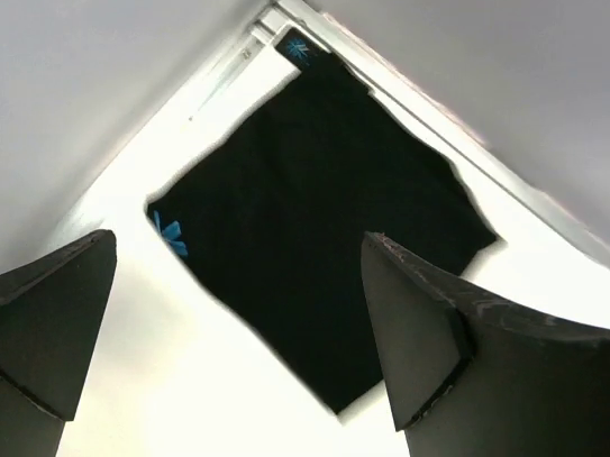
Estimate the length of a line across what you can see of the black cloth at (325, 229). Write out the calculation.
True size ~ 25.2 cm
Edge pixels: (241, 316), (414, 138)
Size in pixels = sqrt((414 - 241)**2 + (316 - 138)**2) = 248 px
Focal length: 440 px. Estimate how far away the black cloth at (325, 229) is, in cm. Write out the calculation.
Depth = focal length * true size / size in pixels = 440 * 25.2 / 248 = 44.7 cm
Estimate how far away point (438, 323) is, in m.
0.085
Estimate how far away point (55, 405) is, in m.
0.106
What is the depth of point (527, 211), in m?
0.469
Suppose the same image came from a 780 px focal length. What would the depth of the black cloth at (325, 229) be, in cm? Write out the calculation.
Depth = focal length * true size / size in pixels = 780 * 25.2 / 248 = 79.3 cm
